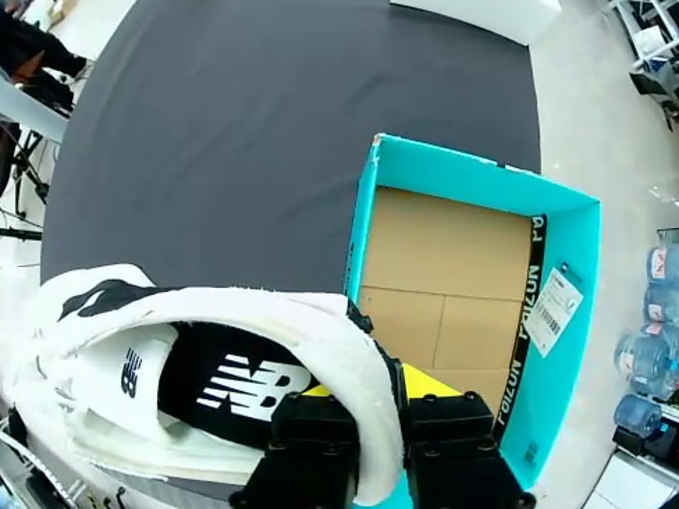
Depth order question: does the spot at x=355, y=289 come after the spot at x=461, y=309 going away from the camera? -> No
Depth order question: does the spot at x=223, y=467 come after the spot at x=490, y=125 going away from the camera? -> No
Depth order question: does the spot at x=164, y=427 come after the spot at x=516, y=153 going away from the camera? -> No
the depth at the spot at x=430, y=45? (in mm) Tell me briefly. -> It's about 402 millimeters away.
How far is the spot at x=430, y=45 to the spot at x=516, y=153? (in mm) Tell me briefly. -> Close to 248 millimeters.
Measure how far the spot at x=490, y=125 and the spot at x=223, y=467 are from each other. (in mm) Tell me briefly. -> Just about 523 millimeters.
